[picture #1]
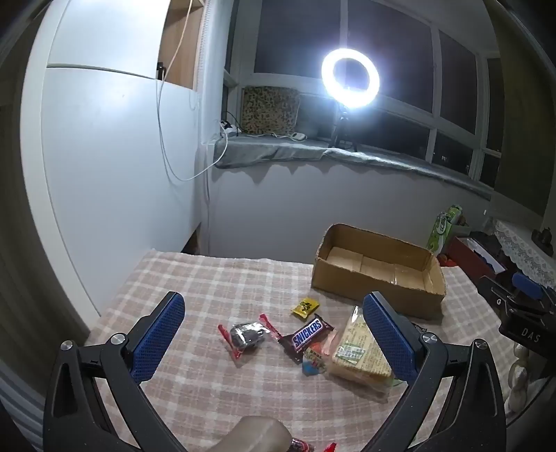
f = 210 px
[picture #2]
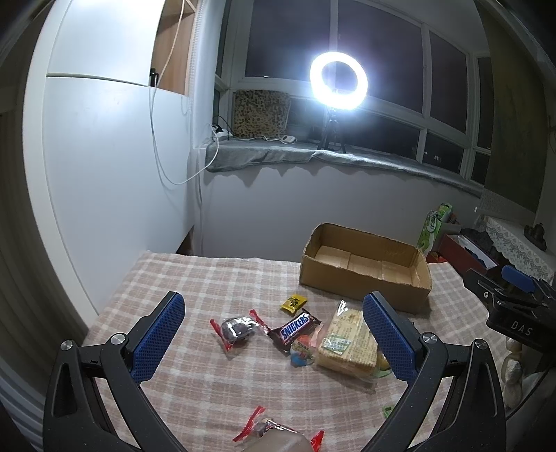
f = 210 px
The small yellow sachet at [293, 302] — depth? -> It's 343 mm away.
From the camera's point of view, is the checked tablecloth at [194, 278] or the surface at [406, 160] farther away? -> The farther one is the surface at [406, 160].
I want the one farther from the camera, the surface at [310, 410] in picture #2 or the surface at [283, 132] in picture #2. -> The surface at [283, 132] in picture #2 is further away.
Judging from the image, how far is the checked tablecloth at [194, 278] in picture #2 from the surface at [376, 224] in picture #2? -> About 800 mm.
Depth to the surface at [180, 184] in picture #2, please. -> I'd say 673 mm.
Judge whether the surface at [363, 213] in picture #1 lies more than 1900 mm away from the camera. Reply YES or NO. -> NO
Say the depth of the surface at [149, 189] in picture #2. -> Somewhere near 469 mm.
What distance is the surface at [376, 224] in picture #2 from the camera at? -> I'd estimate 887 mm.
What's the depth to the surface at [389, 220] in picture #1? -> Estimated at 846 mm.
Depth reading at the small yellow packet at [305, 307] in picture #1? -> Maybe 328 mm.
